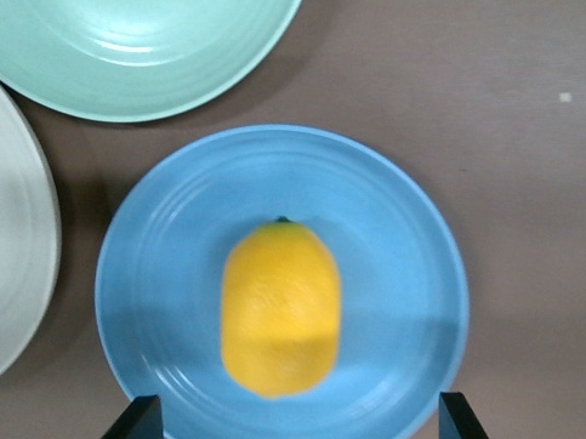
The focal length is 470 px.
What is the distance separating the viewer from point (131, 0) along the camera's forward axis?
0.812ft

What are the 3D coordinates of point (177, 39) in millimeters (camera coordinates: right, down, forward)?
(-59, -92, 247)

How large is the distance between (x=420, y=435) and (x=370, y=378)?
0.186ft

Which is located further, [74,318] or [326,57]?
[74,318]

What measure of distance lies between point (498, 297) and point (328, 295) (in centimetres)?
10.6

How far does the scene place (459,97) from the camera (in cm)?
24.0

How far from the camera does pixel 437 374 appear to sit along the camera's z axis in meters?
0.245

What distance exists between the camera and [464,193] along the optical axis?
0.816ft

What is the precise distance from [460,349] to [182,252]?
0.527ft

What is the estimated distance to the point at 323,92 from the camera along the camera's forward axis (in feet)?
0.816

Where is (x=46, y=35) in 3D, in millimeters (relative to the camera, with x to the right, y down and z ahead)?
(-124, -93, 250)

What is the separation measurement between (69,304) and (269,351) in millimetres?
146

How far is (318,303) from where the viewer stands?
0.712ft

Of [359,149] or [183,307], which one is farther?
[183,307]

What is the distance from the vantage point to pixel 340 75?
9.69 inches

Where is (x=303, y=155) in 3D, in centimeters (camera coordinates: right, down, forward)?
(0.6, -3.2, 24.0)

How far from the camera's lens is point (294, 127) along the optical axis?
0.769ft

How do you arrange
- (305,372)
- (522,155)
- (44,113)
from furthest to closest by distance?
1. (44,113)
2. (522,155)
3. (305,372)

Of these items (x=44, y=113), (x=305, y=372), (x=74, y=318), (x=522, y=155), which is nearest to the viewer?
(x=305, y=372)

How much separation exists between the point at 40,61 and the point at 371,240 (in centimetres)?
19.0

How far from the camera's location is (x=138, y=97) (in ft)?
0.797

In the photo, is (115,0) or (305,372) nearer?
(305,372)

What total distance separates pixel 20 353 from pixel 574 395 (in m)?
0.321
